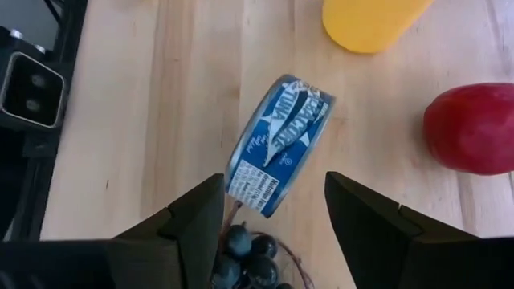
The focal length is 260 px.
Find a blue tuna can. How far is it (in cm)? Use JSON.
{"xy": [277, 146], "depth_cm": 12.6}
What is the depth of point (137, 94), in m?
0.216
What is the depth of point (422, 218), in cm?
6.7
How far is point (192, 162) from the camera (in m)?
0.205
